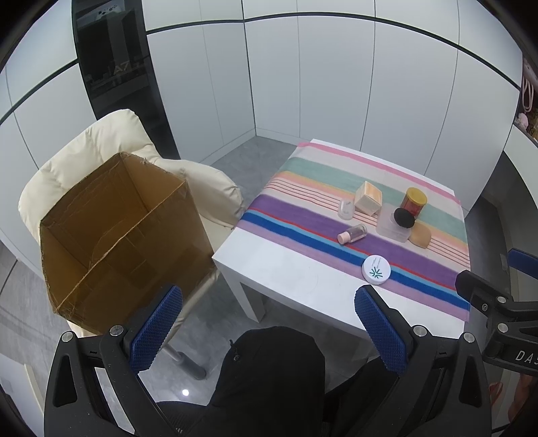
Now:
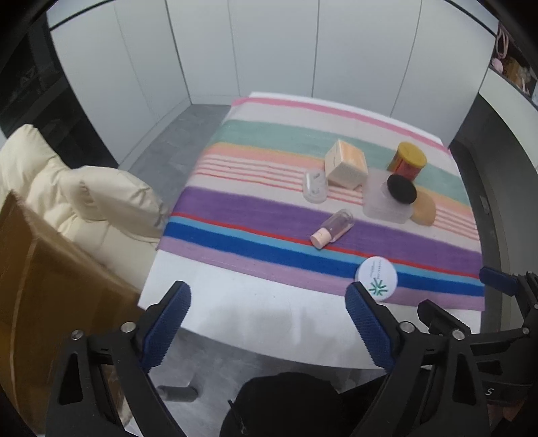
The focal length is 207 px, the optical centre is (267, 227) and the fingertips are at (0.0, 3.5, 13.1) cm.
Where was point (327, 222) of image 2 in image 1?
[349, 229]
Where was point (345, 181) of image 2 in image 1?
[366, 209]
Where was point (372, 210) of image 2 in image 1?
[382, 230]
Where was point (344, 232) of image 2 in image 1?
[359, 238]
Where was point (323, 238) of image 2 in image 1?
[345, 237]
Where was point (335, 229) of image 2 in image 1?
[353, 234]
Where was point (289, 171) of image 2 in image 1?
[331, 198]
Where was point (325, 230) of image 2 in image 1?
[347, 233]
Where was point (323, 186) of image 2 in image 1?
[352, 210]
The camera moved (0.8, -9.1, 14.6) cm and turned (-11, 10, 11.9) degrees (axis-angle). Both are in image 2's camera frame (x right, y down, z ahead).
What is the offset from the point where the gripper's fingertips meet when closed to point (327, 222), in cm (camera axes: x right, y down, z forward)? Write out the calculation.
Same point in image 1: (349, 229)
Lens distortion: small
With the camera's turn undone = (349, 229) rotated by (11, -10, -11.9) degrees = (306, 177)
Disparity in y = 177 − 222 = -45 px
Pixels from centre = 177 − 227 = -50 px
Depth = (focal length × move down − pixels from centre × move ahead) ÷ disparity = (207 × (-9.1) − (-50) × 14.6) ÷ (-45) = (-1883.7 − (-730)) ÷ (-45) = -1153.7 ÷ (-45) = 25.6 cm
Right of the camera ≈ 7.6 cm
Down from the camera ≈ -0.6 cm
Offset = (right, down, depth) − fingertips = (7.6, -0.6, 25.6) − (0.0, 3.5, 13.1) = (7.6, -4.1, 12.5) cm
Between the fingers? no
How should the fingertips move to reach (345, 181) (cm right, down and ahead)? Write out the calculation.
Same point in image 1: (366, 209)
Lens distortion: too large to triangulate
Estimated depth ≈ 28.5 cm
Right of the camera ≈ 11.5 cm
Down from the camera ≈ -6.7 cm
Offset = (right, down, depth) − fingertips = (11.5, -6.7, 28.5) − (0.0, 3.5, 13.1) = (11.5, -10.2, 15.4) cm
Between the fingers? no
